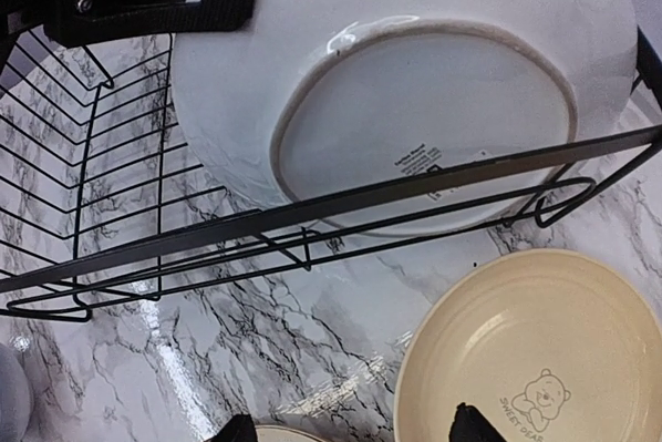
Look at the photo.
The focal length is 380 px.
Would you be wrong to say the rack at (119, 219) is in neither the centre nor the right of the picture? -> no
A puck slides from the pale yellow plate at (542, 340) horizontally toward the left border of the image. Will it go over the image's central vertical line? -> yes
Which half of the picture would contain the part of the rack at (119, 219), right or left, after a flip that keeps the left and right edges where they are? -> left
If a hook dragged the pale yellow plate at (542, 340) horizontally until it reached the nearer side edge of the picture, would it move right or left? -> right
